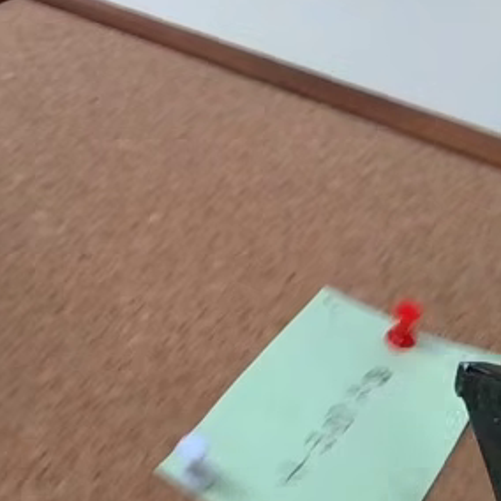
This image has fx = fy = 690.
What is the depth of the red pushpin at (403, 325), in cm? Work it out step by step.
Real size ≈ 1.3 cm
Endpoints: (400, 347), (407, 300)
Size in pixels = √((407 - 400)² + (347 - 300)²) = 48 px
Distance = focal length · real size / size in pixels = 690 · 1.3 / 48 = 18.7 cm
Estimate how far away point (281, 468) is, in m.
0.156
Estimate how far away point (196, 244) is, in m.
0.212
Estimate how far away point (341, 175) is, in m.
0.236
